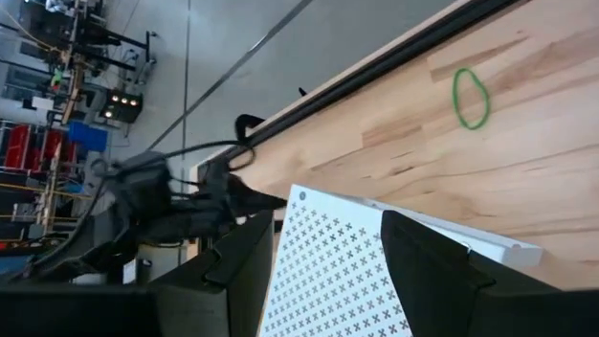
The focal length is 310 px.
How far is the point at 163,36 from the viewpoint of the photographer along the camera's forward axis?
4564 mm

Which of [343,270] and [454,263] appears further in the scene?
[343,270]

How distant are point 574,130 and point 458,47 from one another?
16.0 cm

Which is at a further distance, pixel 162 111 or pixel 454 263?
pixel 162 111

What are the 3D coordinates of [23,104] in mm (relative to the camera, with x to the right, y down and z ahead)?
(-3911, -902, 4374)

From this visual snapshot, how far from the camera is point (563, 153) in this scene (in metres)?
0.29

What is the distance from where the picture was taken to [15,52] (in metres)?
4.15

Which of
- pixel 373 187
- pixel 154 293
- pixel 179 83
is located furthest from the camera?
pixel 179 83

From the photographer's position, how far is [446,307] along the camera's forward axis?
0.222ft

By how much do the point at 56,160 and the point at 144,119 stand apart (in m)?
1.53

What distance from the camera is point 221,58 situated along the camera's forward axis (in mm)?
2975

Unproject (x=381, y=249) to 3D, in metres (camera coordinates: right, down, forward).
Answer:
(0.069, 0.068, 0.263)

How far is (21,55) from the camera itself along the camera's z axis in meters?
4.18

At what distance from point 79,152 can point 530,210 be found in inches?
235.69

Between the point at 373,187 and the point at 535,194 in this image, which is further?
the point at 373,187

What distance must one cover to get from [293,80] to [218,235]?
1771mm

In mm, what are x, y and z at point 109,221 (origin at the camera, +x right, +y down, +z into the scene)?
(-260, 73, 423)

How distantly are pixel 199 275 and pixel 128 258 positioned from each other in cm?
44.7

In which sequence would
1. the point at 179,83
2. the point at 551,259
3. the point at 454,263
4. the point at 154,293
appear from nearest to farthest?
the point at 154,293, the point at 454,263, the point at 551,259, the point at 179,83

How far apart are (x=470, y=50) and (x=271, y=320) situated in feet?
1.29

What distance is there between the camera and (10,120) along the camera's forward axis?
4.33 meters

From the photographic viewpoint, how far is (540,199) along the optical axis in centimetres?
29.9

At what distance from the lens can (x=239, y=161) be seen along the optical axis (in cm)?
72.1
